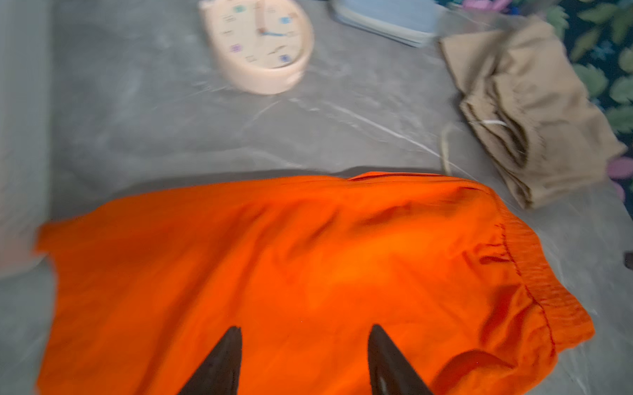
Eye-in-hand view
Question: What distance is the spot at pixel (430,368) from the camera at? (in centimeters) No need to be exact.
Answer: Approximately 26 cm.

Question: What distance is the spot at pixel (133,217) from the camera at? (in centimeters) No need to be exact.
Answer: Approximately 22 cm.

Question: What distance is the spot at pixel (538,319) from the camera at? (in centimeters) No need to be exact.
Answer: Approximately 28 cm.

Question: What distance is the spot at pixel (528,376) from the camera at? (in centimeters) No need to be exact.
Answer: Approximately 27 cm.

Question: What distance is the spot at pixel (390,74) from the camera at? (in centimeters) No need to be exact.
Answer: Approximately 39 cm.

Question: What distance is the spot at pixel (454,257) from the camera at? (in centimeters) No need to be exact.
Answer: Approximately 31 cm.

